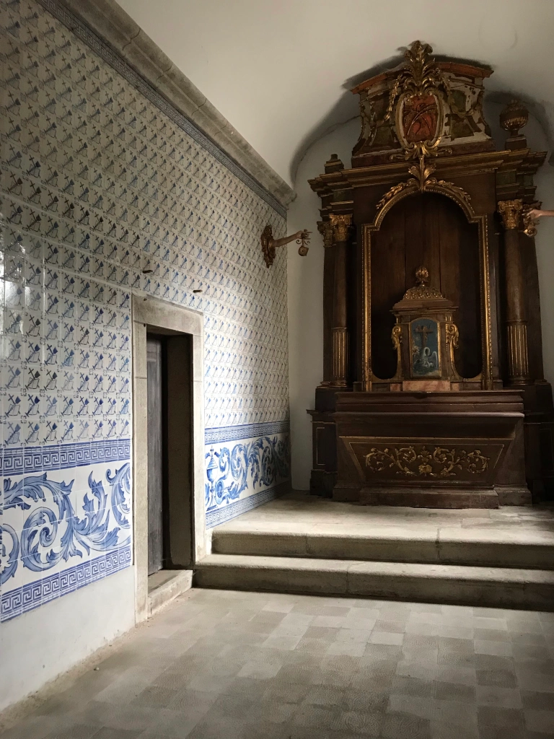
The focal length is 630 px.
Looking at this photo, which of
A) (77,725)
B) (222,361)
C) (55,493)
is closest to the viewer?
(77,725)

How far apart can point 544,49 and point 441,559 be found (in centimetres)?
427

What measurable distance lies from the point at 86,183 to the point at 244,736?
2.74 metres

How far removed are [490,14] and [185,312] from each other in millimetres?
3466

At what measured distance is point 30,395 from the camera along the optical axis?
287 cm

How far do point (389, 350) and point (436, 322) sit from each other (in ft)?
2.04

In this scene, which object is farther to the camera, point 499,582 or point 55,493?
point 499,582

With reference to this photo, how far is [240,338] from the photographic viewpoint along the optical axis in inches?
216

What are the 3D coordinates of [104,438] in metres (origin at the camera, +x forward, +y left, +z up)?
(3.44, 0.94, -0.38)

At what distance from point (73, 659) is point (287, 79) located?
4.75 meters

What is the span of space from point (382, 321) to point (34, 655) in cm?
444

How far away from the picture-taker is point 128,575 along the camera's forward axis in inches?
141

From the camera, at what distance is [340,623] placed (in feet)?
11.7

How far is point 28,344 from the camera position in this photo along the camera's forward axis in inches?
113

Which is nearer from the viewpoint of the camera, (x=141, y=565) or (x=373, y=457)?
(x=141, y=565)

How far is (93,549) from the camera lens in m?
3.29

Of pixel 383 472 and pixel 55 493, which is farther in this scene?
pixel 383 472

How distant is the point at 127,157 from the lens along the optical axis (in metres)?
3.81

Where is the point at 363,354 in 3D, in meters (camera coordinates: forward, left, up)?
(6.04, -0.83, 0.14)

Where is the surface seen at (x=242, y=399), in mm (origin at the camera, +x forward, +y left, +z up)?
(5441, 296, -259)

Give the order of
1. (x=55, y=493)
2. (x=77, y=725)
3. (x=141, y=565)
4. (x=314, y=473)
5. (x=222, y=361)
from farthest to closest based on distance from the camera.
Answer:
(x=314, y=473) > (x=222, y=361) > (x=141, y=565) > (x=55, y=493) > (x=77, y=725)

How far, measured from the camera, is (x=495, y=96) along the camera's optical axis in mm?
6199

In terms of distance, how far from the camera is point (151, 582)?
411 cm
